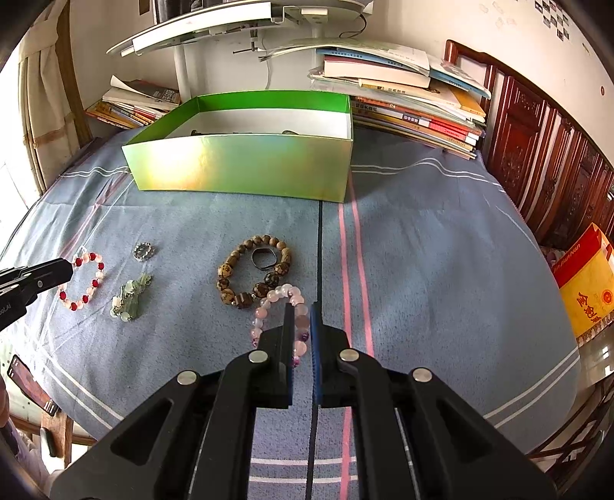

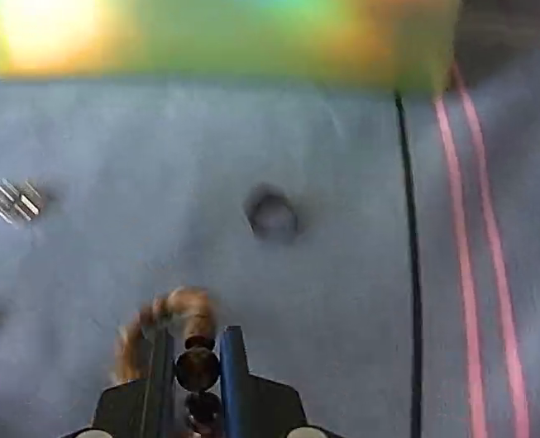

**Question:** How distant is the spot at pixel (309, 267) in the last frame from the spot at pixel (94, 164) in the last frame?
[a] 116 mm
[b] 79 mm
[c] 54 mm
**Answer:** a

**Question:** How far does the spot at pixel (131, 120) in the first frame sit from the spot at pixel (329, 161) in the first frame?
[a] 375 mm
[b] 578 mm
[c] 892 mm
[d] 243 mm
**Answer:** b

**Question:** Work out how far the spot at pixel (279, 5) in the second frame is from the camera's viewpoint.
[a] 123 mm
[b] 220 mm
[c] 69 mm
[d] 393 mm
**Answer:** b

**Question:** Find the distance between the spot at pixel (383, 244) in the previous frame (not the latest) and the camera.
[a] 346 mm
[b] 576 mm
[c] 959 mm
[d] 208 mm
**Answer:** d

